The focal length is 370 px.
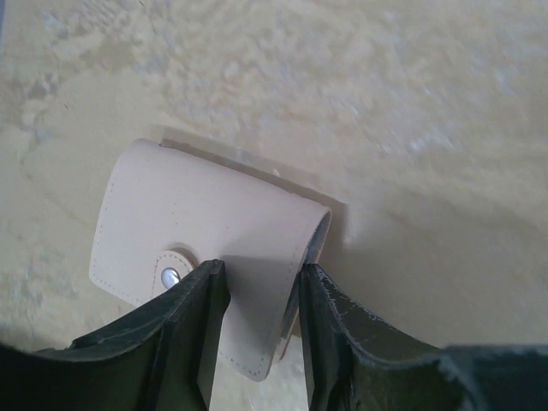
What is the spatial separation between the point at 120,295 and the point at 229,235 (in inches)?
2.63

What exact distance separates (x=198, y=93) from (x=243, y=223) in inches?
3.31

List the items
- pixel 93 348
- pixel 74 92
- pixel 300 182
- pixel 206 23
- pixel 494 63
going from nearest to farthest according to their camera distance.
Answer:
pixel 93 348
pixel 494 63
pixel 300 182
pixel 206 23
pixel 74 92

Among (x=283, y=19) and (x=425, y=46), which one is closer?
(x=425, y=46)

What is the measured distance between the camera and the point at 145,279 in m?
0.165

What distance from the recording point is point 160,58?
204 millimetres

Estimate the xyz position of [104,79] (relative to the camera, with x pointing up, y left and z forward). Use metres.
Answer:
(0.076, 0.103, 0.224)

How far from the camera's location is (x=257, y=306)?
142 millimetres

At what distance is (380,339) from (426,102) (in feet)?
0.340

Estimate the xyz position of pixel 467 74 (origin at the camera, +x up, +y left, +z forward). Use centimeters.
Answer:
(4.9, -7.2, 13.6)

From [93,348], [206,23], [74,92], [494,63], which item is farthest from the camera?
[74,92]

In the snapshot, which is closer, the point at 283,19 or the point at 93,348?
the point at 93,348

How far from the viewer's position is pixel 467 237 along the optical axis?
136 mm

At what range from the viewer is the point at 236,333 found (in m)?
0.146

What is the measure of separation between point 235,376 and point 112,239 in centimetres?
8.9

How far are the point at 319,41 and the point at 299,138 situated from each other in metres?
0.043

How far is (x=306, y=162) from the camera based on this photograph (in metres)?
0.165

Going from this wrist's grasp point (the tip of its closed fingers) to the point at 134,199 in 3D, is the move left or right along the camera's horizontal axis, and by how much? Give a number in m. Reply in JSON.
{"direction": "left", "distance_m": 0.058}

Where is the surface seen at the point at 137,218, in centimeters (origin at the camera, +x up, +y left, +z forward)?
(-0.6, 6.1, 16.6)

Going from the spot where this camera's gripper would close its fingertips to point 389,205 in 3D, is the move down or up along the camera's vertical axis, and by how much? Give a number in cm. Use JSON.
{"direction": "up", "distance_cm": 2.5}

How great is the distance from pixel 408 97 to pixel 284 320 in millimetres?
100

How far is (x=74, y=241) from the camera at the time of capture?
0.236 metres

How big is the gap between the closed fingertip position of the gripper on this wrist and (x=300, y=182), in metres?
0.043

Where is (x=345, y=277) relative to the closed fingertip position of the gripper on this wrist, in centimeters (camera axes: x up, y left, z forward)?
(-0.6, -3.5, 0.8)

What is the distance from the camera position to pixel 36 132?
0.255m

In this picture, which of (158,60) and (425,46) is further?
(158,60)

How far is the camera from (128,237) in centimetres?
16.8
